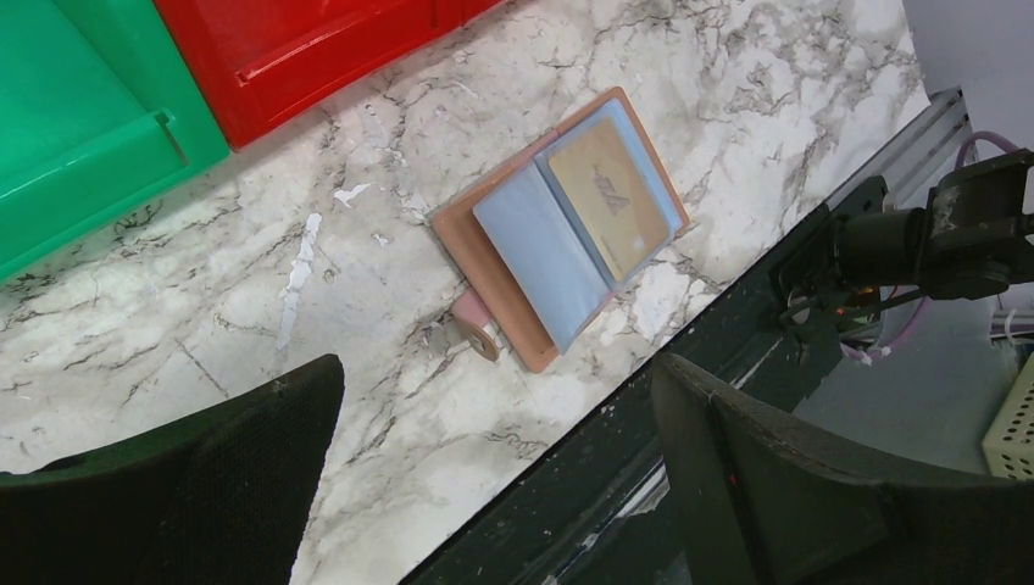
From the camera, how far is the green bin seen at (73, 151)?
6.4 in
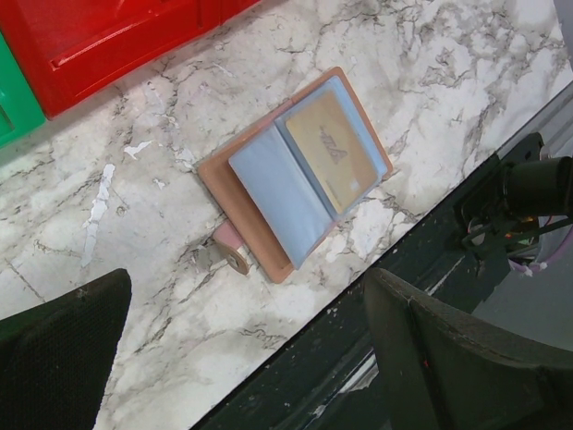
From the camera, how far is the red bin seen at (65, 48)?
7.5 in
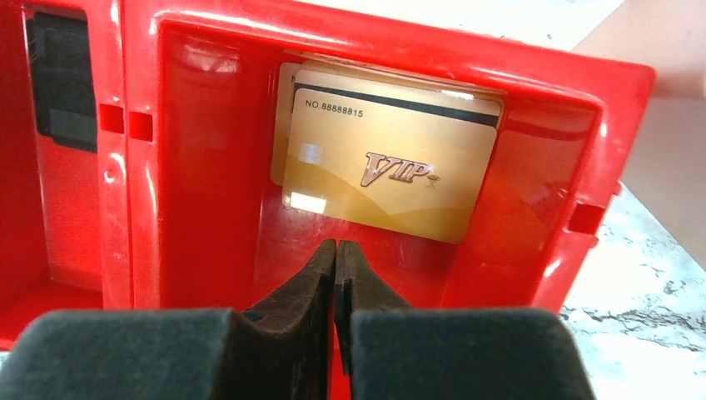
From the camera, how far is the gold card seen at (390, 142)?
5.8 in
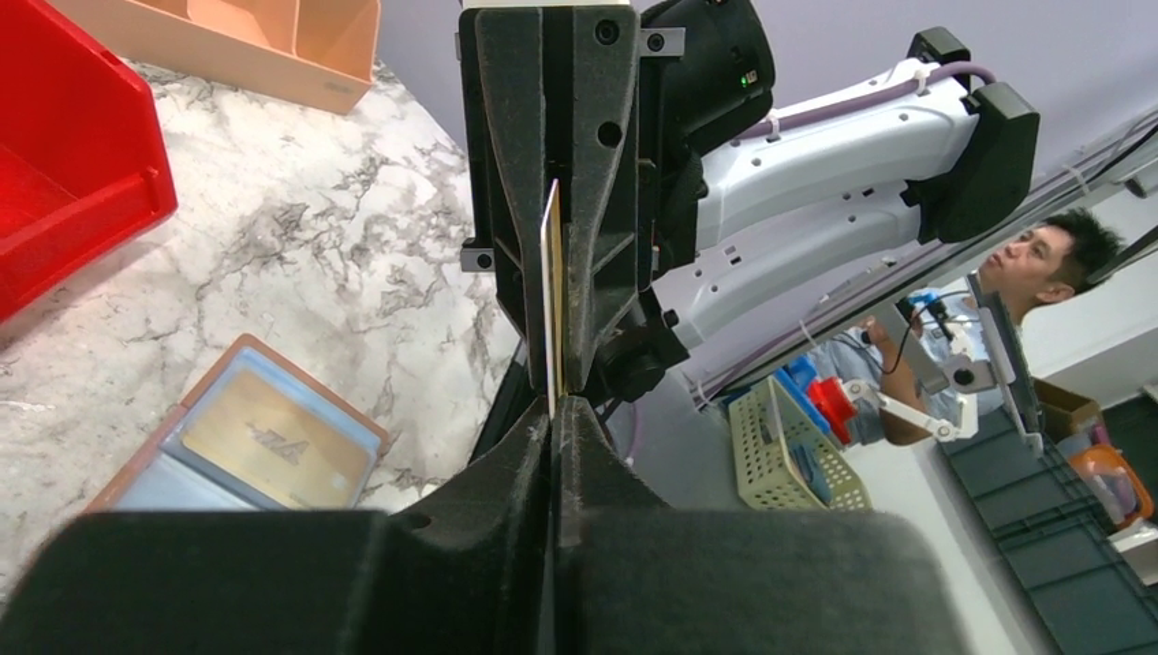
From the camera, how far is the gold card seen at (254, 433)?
11.8 in
